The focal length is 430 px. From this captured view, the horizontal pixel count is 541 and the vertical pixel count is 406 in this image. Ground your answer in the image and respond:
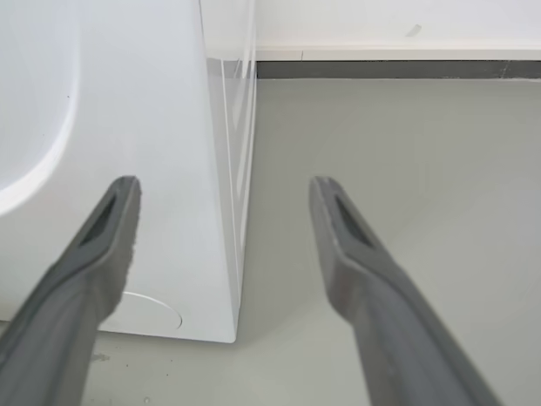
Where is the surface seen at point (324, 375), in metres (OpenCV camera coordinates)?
(0.060, 0.199, 0.524)

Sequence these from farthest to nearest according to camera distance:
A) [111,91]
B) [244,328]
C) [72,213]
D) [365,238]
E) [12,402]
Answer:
[244,328] → [72,213] → [111,91] → [365,238] → [12,402]

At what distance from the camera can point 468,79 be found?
2.945 feet

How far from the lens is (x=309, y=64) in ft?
2.93

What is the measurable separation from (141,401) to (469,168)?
603mm

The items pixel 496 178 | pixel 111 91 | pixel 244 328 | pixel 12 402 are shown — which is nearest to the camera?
pixel 12 402

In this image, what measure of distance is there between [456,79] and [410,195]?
0.35 meters

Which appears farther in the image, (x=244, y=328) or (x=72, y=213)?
(x=244, y=328)

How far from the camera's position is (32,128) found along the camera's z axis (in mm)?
289

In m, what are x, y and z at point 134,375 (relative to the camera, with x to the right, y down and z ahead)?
(-0.164, 0.207, 0.517)

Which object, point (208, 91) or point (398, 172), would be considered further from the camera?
point (398, 172)

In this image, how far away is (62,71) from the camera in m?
0.25

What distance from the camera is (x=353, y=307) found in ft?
0.29

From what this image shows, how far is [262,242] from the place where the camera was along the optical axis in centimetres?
64.4

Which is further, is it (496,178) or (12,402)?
(496,178)

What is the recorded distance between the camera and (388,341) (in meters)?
0.07

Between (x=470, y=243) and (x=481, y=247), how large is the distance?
14 millimetres

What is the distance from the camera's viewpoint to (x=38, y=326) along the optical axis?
67 millimetres

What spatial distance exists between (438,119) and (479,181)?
0.16 meters

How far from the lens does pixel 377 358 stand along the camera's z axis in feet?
0.25

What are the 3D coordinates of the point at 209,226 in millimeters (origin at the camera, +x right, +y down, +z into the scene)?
(-49, 18, 341)

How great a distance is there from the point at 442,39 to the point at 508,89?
0.541ft

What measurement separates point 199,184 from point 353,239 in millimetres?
222
